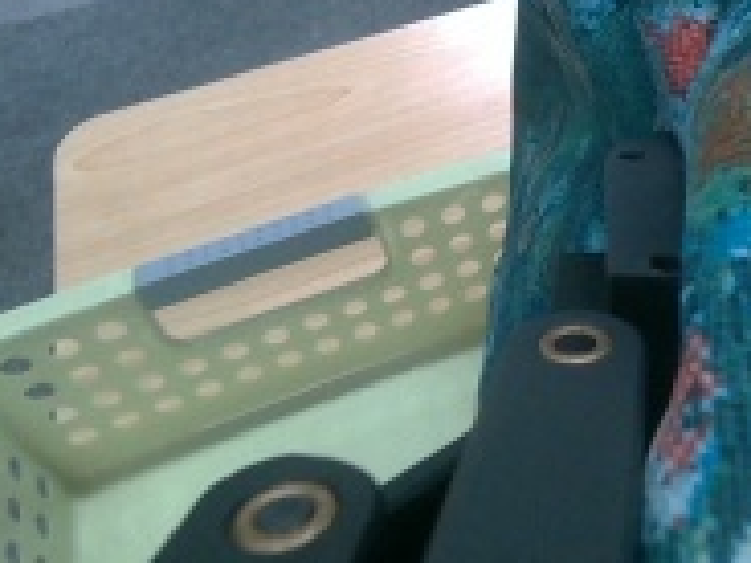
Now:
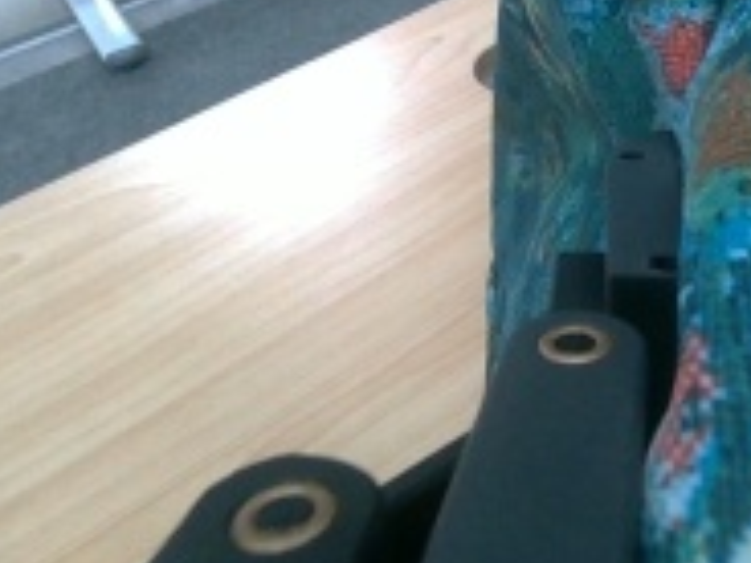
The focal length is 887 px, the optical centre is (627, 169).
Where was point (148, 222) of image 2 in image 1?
hidden
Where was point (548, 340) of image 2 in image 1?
on the gripper
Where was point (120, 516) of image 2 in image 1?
hidden
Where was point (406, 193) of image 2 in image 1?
out of view
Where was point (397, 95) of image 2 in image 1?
out of view
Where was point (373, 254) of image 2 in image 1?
out of view
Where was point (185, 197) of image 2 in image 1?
out of view
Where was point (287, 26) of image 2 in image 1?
out of view
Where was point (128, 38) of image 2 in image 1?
out of view
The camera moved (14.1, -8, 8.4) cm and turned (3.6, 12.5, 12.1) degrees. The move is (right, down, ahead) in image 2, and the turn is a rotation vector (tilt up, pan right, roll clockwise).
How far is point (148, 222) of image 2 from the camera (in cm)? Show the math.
Match in image 1: hidden, so can't triangulate
Depth: about 42.2 cm
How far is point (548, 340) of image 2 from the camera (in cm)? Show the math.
Match in image 1: it moves with the camera, so can't triangulate
Depth: about 7.5 cm
